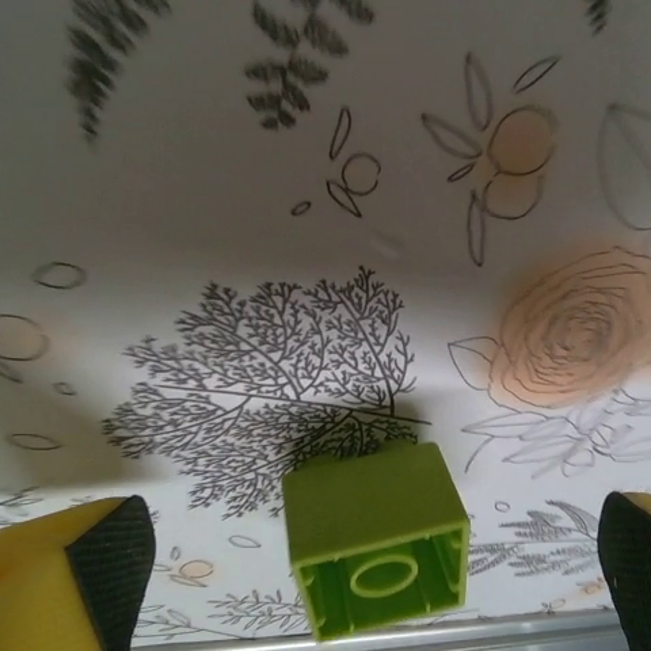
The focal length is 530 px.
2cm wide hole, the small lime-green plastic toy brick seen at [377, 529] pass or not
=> No
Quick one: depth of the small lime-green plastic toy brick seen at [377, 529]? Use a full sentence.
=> Judging by eye, the small lime-green plastic toy brick seen at [377, 529] is 9.1cm from the camera.
